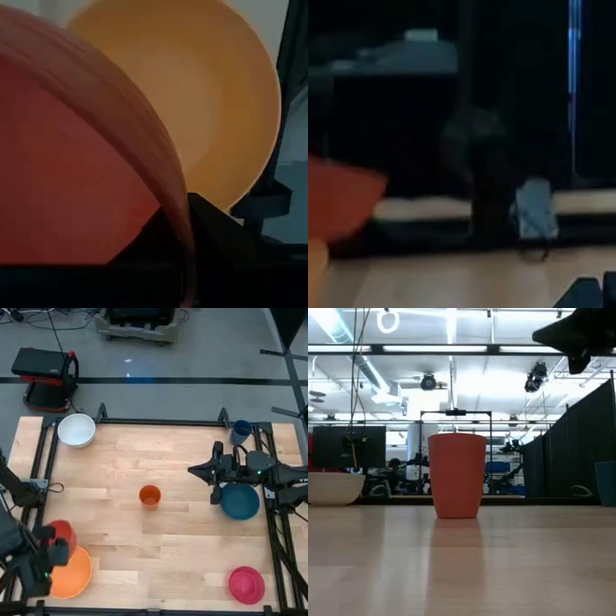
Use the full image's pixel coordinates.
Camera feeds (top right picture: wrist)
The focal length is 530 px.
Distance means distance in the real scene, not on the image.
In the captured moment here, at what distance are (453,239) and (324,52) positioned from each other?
2.051 ft

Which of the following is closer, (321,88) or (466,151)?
(321,88)

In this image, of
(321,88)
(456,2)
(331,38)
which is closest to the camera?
(321,88)

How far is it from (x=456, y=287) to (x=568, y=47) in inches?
76.14

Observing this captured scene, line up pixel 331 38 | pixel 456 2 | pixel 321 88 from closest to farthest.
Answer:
pixel 321 88
pixel 456 2
pixel 331 38

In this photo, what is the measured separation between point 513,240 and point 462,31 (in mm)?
264

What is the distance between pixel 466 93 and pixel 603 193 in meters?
0.30

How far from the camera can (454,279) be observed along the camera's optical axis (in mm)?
613

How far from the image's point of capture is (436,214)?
755mm

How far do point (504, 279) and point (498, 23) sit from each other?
0.950 feet

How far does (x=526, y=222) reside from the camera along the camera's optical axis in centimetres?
67.6

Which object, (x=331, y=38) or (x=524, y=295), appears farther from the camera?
(x=331, y=38)

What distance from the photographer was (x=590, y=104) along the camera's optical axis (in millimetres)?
2468

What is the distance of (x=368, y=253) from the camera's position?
0.68m

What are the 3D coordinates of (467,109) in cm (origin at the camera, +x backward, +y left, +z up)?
(-62.0, -0.9, 5.0)

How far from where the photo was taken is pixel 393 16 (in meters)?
1.39

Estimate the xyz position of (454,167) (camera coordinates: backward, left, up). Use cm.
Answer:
(-64.4, 0.7, -1.7)

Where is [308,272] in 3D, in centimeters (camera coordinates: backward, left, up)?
(-57.0, 15.8, -12.6)

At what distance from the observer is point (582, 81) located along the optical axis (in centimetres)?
244.0

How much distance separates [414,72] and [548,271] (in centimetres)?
54.7

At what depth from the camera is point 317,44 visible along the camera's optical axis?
1185mm

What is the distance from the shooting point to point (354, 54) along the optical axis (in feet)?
3.91
